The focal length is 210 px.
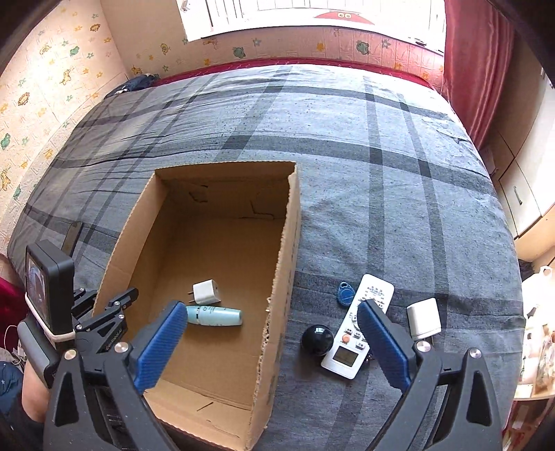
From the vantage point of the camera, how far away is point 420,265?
0.871 feet

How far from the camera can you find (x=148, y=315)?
284mm

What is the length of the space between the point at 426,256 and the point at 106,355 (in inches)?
14.68

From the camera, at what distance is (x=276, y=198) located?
296 millimetres

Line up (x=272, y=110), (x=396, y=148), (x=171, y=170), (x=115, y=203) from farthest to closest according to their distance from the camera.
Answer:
(x=272, y=110), (x=115, y=203), (x=396, y=148), (x=171, y=170)

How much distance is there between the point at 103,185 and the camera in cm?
47.8

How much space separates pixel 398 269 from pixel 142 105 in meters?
1.142

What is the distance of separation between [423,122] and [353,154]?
325mm

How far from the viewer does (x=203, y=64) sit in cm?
97.0

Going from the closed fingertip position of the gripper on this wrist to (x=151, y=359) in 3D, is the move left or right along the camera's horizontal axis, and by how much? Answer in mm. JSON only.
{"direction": "left", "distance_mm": 53}

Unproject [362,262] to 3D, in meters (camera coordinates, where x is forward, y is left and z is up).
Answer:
(0.283, -0.125, -0.031)

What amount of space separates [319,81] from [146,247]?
2.320 ft

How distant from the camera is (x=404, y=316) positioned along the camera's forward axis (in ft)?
0.795

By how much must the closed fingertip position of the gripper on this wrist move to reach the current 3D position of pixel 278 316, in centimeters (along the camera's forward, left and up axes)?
(4.9, -0.3, -3.0)

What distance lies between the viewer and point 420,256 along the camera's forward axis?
27.1 centimetres

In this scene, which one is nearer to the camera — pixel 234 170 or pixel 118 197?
pixel 234 170

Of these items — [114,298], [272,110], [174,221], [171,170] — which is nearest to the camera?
[114,298]

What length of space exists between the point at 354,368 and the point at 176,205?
1.185 ft

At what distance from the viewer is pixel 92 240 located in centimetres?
38.2

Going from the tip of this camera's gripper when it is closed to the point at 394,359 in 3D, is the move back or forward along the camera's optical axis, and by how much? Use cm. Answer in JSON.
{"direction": "back", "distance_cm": 6.0}

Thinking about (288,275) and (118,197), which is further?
(118,197)

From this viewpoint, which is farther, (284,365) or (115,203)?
(115,203)

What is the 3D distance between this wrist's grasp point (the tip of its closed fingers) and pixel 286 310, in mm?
102

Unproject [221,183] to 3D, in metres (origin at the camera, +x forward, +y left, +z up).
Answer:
(0.284, 0.073, 0.080)

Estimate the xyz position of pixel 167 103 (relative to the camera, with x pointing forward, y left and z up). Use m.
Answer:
(0.651, 0.427, 0.551)

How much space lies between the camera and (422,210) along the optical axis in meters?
0.310

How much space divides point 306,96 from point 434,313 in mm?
623
